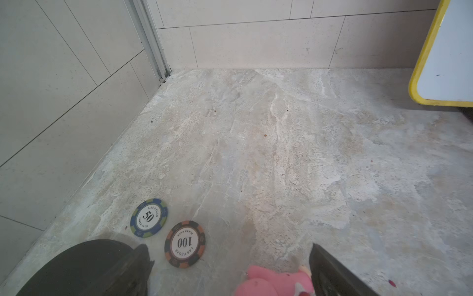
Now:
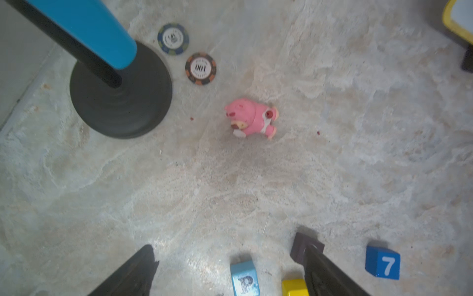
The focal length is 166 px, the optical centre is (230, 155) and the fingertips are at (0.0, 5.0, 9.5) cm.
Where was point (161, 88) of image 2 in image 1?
out of view
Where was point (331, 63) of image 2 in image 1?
[337, 175]
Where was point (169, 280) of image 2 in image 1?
out of view
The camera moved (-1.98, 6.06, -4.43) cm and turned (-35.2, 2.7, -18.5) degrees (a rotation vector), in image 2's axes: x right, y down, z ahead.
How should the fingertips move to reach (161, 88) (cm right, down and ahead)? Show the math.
Match in image 1: out of view, so can't triangulate
Depth by eye ≈ 19.7 cm
Right of the camera ≈ -8.2 cm
Down from the camera ≈ -7.4 cm
From the fingertips = (right, down, depth) - fingertips = (-8.2, -7.4, 19.7) - (0.0, 5.0, 9.5) = (-8.2, -12.4, 10.2) cm
Would the fingertips close on that exact spot? no
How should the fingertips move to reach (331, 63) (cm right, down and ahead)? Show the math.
Match in image 1: (337, 175)
Lens distortion: small, but non-square pixels can throw off triangulation
Depth by eye ≈ 22.4 cm
Right of the camera ≈ 13.8 cm
Down from the camera ≈ -11.7 cm
From the fingertips = (right, down, depth) - fingertips = (13.8, -11.7, 22.4) - (0.0, 5.0, 9.5) = (13.8, -16.7, 12.9) cm
Would the fingertips close on that exact spot? no
